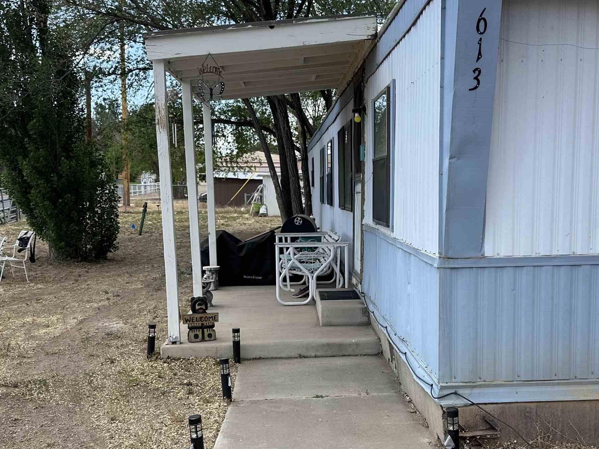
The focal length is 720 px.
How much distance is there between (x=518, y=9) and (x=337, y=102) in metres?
6.23

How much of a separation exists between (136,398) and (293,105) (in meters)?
12.7

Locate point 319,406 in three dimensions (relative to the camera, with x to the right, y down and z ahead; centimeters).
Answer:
(15, 133, 519)

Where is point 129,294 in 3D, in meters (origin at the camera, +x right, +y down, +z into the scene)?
(-2.52, 1.07, 11.01)

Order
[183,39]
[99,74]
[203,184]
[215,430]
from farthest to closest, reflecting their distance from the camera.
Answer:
[203,184]
[99,74]
[183,39]
[215,430]

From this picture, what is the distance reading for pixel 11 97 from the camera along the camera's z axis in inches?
521

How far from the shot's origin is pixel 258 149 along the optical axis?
84.1 feet

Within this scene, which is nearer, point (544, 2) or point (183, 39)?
point (544, 2)

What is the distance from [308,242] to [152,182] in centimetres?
5376

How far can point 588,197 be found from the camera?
13.8ft

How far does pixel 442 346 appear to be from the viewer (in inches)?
167

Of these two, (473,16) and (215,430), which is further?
(215,430)

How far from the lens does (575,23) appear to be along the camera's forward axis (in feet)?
13.7

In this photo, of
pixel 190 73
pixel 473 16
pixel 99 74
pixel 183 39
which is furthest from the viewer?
pixel 99 74

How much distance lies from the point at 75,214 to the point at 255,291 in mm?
5676

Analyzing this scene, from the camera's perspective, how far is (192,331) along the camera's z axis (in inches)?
270

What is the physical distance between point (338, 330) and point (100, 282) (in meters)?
6.48

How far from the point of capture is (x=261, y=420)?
496 cm

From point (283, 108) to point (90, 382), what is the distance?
11630 mm

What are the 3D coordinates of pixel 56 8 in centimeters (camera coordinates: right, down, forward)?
(-437, -389, 1391)

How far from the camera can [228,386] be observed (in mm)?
5417

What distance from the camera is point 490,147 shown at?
4.14 m

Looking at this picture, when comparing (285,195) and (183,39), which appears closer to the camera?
(183,39)
